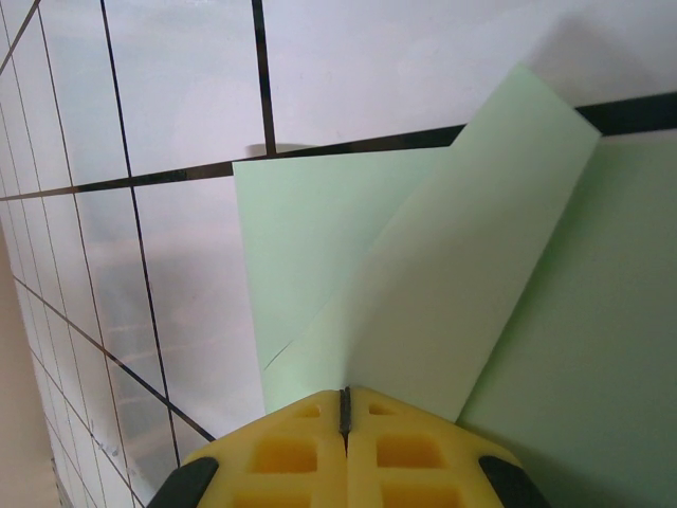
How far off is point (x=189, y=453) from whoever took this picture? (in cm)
Maybe 18.3 cm.
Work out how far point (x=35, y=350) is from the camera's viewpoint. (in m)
0.534 m, roughly.
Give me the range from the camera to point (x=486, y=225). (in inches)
It's about 2.5 in away.
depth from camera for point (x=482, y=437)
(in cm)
Somewhere near 7.2 cm.
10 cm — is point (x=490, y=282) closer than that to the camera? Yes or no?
Yes.
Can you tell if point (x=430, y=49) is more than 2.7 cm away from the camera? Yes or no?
Yes.
